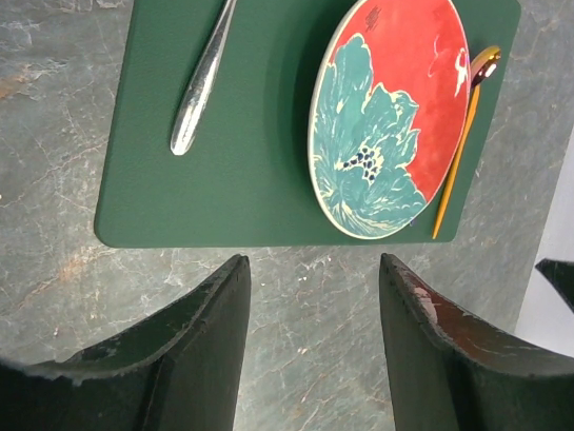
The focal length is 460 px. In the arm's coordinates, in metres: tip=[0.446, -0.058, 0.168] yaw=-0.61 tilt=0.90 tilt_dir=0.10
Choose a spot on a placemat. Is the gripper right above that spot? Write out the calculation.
Placemat: at (220, 197)
Where the gripper would land: (122, 171)
Offset right in the picture ≈ 0.063 m
Offset up in the picture ≈ -0.031 m
Picture right, in the arm's axes = (cos(yaw), sin(yaw)) = (cos(-0.61), sin(-0.61)) = (0.820, -0.573)
Picture up, in the arm's axes = (-sin(yaw), cos(yaw)) = (0.573, 0.820)
Move = offset right * picture right + offset up * picture up = 0.063 * (0.820, -0.573) + (-0.031) * (0.573, 0.820) = (0.034, -0.062) m
Goal = tip + move = (0.446, -0.058) + (0.034, -0.062) = (0.480, -0.120) m
Length of the move = sqrt(0.034^2 + (-0.062)^2) = 0.071 m
Lined up (within 0.02 m)? 0.071 >= 0.02, so no
